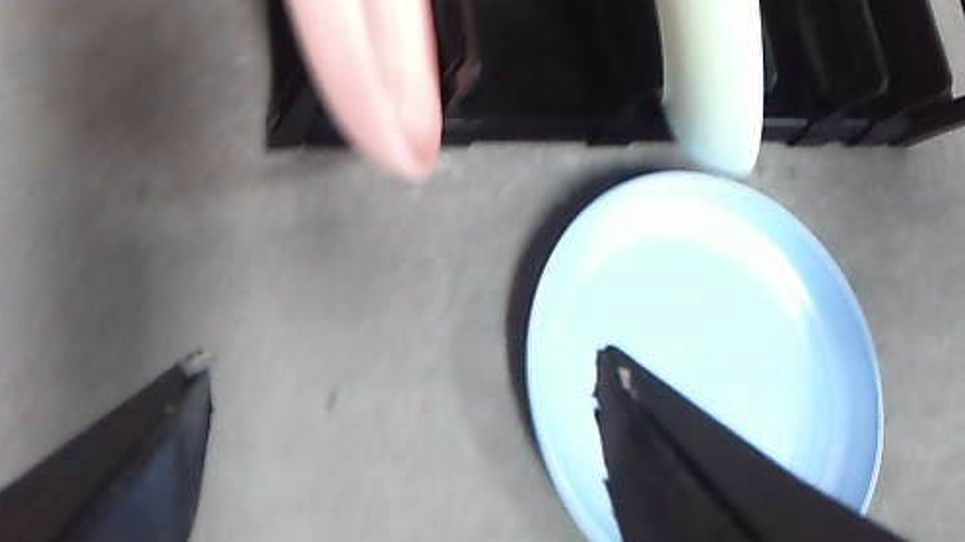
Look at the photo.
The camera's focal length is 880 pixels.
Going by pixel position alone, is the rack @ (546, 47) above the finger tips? Yes.
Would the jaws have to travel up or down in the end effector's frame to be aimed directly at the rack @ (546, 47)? Down.
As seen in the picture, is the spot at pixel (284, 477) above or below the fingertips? Below.
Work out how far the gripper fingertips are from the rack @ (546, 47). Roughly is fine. 36 centimetres.
